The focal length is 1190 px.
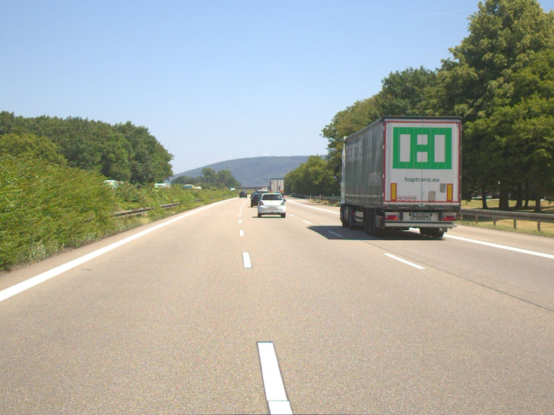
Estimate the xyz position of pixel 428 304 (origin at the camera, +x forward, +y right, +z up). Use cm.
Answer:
(1625, 207, -132)

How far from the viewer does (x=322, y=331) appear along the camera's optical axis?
13003mm

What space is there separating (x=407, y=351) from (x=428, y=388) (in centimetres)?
214

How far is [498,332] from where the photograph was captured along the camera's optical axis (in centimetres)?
1312

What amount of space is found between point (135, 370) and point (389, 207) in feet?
98.8

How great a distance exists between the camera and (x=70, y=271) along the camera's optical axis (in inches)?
875

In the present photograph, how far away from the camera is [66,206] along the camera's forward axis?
29391mm

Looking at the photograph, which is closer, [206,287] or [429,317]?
[429,317]

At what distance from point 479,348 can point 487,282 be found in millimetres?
8509

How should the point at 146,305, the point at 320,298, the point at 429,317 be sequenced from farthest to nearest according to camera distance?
the point at 320,298, the point at 146,305, the point at 429,317

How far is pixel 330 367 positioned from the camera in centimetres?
1042

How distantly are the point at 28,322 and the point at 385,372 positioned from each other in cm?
527

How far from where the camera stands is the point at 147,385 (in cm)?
939

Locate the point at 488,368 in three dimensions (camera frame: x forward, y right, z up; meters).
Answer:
(10.41, 1.85, -1.40)

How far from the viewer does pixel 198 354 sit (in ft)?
36.7

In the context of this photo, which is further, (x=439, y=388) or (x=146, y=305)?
(x=146, y=305)

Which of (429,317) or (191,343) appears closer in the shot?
(191,343)

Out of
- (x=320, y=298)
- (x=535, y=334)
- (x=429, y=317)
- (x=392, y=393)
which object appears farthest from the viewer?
(x=320, y=298)

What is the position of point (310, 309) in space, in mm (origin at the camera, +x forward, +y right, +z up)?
(15477, 432, -1318)

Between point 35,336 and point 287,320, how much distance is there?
319cm

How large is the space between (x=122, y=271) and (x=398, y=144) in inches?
641

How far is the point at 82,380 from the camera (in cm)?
963

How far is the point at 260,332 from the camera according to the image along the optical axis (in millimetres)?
12895
